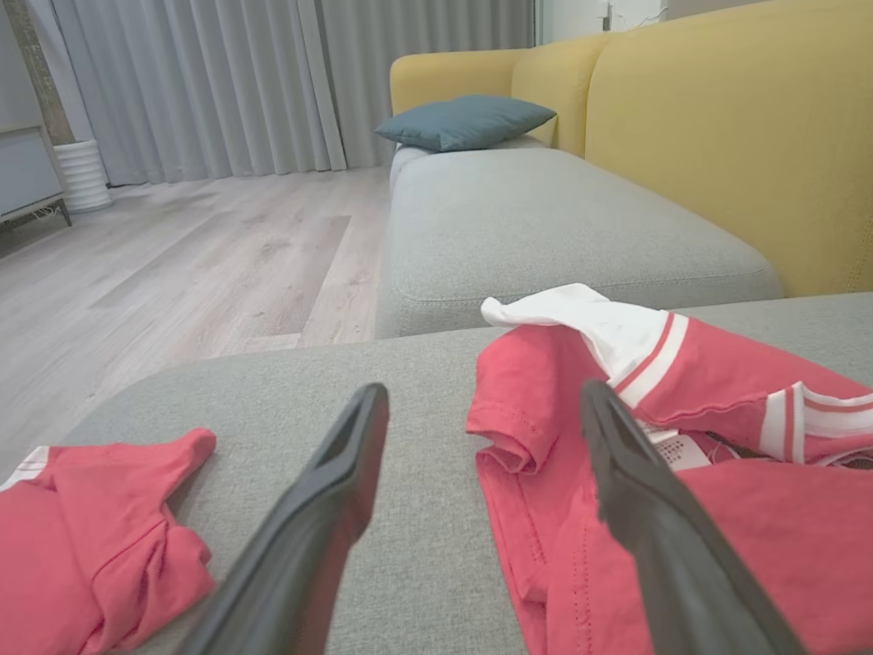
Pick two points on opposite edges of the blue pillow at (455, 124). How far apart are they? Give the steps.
Real size ≈ 60.0 cm
Edge pixels: (384, 137), (549, 109)
Size in pixels = sqrt((549 - 384)^2 + (137 - 109)^2) = 167 px
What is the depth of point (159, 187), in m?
3.284
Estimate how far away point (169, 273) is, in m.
1.730
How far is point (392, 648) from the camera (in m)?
0.198
